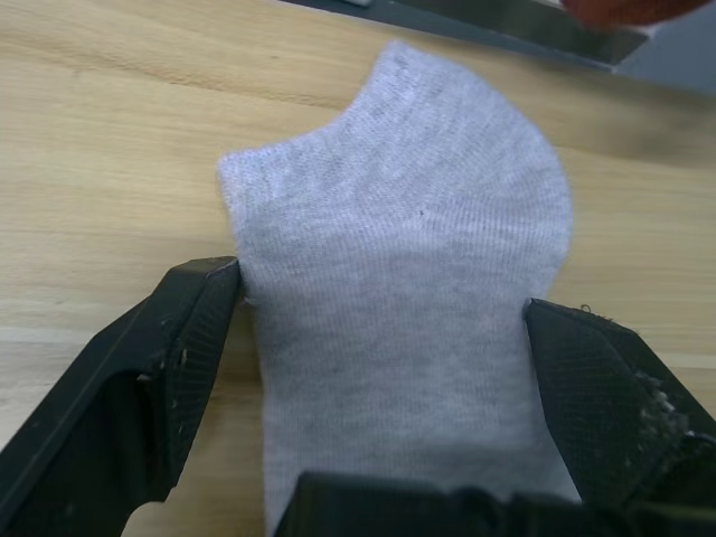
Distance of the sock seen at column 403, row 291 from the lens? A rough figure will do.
10 centimeters
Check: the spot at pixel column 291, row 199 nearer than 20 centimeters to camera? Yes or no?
Yes
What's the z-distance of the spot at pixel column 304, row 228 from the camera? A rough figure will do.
10 centimeters
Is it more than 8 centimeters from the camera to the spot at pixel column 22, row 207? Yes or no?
Yes
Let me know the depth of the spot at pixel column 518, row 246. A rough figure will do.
11 centimeters
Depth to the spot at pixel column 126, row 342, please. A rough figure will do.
6 centimeters
